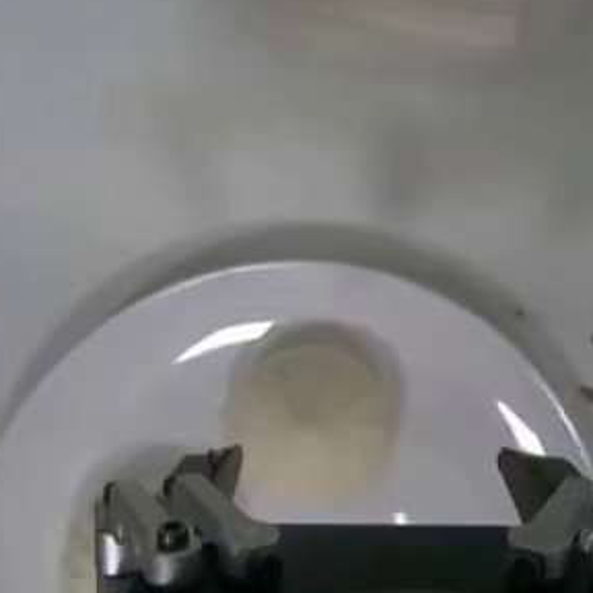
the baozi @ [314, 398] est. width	3.4in
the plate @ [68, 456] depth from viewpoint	12.8in
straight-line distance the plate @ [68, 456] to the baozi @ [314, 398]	4.8in
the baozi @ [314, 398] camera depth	13.6in
